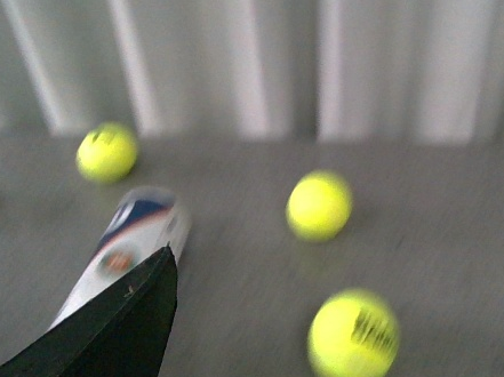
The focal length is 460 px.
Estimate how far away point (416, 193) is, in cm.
57.6
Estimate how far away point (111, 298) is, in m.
0.080
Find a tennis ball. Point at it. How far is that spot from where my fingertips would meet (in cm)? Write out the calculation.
Where the fingertips would meet: at (356, 263), depth ≈ 10.0 cm
Tennis ball: at (354, 329), depth ≈ 32.9 cm
Forward = object depth - fingertip depth = 32.9 - 10.0 = 22.9 cm
Right of the fingertips ≈ 1.7 cm
Down from the fingertips ≈ 10.0 cm
Distance = sqrt(forward^2 + right^2 + down^2) = sqrt(22.9^2 + 1.7^2 + 10.0^2) = 25.0 cm
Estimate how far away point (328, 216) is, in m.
0.479
